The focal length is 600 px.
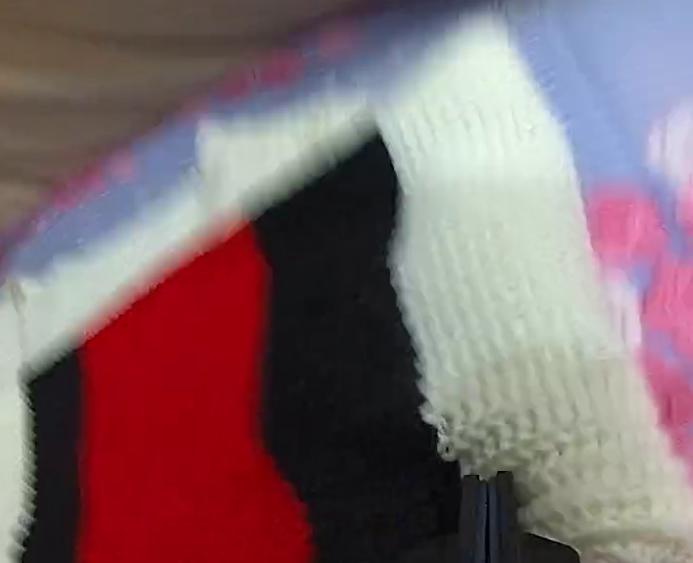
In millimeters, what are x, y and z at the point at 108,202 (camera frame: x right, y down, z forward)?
(-201, -68, 476)

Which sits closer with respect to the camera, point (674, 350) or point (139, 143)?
point (674, 350)

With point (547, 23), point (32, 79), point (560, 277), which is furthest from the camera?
point (32, 79)

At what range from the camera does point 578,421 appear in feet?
0.361

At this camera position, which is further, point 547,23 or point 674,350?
point 547,23

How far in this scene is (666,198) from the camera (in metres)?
0.187

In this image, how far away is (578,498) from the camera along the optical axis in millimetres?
103

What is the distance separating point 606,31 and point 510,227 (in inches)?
7.04

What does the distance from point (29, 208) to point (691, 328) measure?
0.655 metres

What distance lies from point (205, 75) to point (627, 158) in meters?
0.398

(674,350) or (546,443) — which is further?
(674,350)

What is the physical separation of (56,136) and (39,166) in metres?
0.052

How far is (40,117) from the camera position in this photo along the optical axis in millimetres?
515

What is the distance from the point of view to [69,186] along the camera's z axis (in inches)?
23.36

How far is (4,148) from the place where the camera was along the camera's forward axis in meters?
0.543

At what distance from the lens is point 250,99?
0.433 m

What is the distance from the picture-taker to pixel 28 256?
538 millimetres

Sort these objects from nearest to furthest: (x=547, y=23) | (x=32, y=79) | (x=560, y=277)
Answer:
(x=560, y=277) → (x=547, y=23) → (x=32, y=79)

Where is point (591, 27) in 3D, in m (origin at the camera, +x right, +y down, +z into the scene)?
(0.114, -0.130, 0.265)

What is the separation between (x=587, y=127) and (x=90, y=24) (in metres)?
0.398

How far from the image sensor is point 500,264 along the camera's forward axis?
0.453 ft

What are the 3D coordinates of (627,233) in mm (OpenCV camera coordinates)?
(93, -18, 187)

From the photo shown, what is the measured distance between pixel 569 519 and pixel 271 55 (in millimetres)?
458
